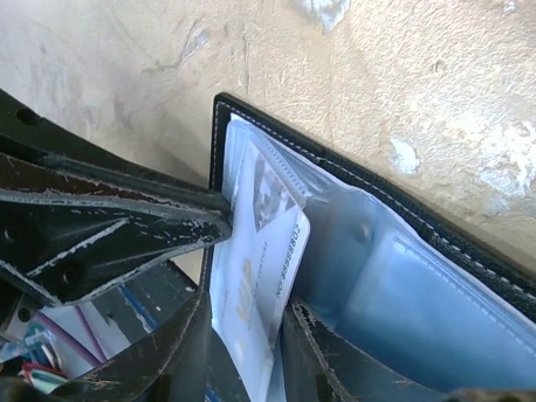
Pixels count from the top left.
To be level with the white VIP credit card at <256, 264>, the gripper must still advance 11 mm.
